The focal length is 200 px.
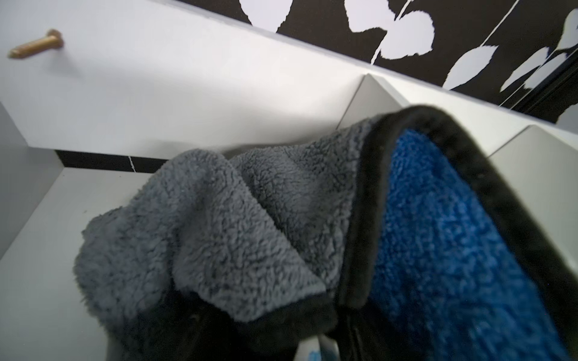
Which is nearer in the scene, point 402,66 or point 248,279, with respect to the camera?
point 248,279

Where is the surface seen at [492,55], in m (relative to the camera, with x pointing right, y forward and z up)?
(0.415, 0.403, 0.223)

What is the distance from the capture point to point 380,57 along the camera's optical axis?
1.183ft

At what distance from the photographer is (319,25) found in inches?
11.88

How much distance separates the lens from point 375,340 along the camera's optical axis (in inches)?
2.42

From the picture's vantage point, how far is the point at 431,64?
0.392m

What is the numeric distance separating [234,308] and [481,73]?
62.1 cm

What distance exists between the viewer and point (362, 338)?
0.062m

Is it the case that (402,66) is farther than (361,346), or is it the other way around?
(402,66)

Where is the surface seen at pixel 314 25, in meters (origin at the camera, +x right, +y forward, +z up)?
(0.045, 0.299, 0.208)

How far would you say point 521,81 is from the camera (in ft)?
1.541

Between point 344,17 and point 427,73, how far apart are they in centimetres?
22.3

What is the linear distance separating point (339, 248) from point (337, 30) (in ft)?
1.125

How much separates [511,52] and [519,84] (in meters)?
0.122

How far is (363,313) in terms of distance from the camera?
0.219 ft

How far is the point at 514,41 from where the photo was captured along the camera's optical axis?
387 millimetres
